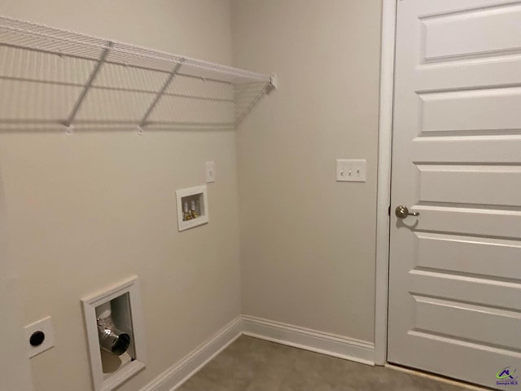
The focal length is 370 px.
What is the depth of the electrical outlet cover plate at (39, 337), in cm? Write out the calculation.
Endpoints: (50, 316), (28, 357)
Real size: about 17.4 cm
Size in the image = sqrt((50 - 28)^2 + (357 - 316)^2) = 47 px
Depth = focal length * real size / size in the image = 370 * 17.4 / 47 = 137.0 cm
